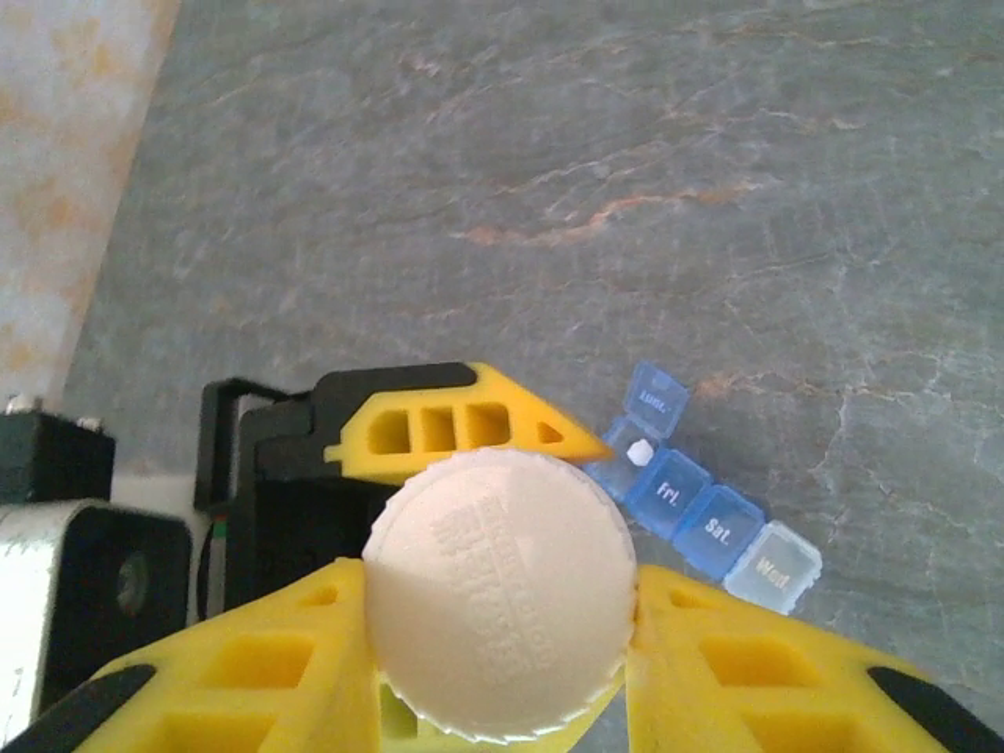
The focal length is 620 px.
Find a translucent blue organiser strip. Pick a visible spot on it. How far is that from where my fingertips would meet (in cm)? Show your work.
Where the fingertips would meet: at (510, 601), depth ≈ 9.3 cm
Translucent blue organiser strip: at (709, 504), depth ≈ 29.0 cm
Ahead = object depth − fingertip depth = 29.0 − 9.3 = 19.7 cm
Right of the fingertips ≈ 9.5 cm
Down from the fingertips ≈ 2.8 cm
Distance = √(ahead² + right² + down²) = √(19.7² + 9.5² + 2.8²) = 22.0 cm
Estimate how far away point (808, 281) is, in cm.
29.7
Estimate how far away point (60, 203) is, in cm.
56.3
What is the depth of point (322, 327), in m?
0.434
